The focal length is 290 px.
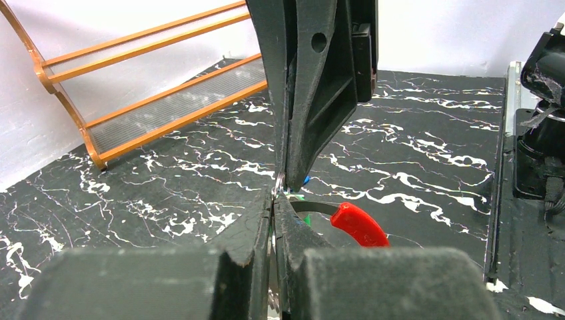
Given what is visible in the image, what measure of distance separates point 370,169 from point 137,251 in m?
0.399

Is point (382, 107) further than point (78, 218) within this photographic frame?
Yes

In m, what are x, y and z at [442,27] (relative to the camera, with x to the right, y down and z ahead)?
(0.332, -0.273, 0.574)

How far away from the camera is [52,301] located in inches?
1.16

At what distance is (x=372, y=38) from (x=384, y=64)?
1.837ft

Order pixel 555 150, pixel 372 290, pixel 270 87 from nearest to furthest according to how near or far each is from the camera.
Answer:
1. pixel 372 290
2. pixel 270 87
3. pixel 555 150

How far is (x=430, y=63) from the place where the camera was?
62.2cm

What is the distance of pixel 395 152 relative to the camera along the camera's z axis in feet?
1.389

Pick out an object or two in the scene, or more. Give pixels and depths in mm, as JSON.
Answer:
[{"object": "red plastic segment", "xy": [358, 224], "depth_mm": 176}]

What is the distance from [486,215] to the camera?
0.318 metres

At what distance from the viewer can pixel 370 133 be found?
46.9 centimetres

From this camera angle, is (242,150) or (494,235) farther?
(242,150)

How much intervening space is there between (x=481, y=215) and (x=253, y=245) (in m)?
0.338

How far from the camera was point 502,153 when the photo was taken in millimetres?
387

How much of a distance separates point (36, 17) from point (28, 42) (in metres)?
0.055

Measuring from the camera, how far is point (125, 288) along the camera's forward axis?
30 millimetres

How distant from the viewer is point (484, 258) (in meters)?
0.281

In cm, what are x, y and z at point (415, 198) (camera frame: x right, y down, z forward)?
(16.9, 4.3, 35.1)
